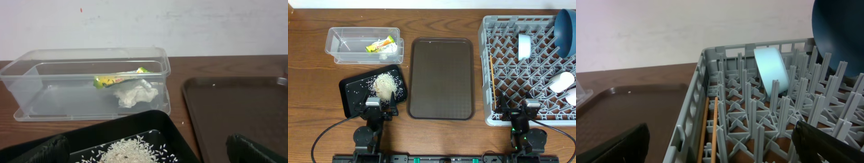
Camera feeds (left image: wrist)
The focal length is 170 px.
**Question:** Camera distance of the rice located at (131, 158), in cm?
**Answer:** 26.1 centimeters

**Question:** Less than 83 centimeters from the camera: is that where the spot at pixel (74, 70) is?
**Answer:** yes

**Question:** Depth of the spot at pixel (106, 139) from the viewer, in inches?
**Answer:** 11.4 inches

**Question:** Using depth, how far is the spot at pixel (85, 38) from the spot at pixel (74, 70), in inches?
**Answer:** 6.8 inches

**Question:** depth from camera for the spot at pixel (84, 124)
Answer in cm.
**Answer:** 33.6 centimeters

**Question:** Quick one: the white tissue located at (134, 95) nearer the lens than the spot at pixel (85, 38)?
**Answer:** yes

